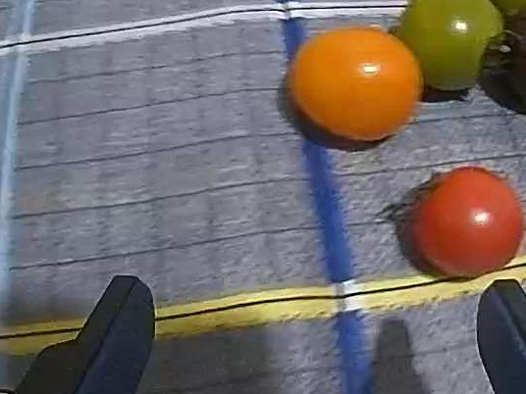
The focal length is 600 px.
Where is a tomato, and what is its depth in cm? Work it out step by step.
Pixel: (465, 223)
Endpoints: (411, 236), (521, 208)
Size in the image = √((521 - 411)² + (236 - 208)²) = 114 px
Real size ≈ 3.1 cm
Distance = focal length · real size / size in the image = 600 · 3.1 / 114 = 16.3 cm
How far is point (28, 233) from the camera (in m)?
0.164
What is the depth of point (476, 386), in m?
0.152
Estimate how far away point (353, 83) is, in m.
0.171
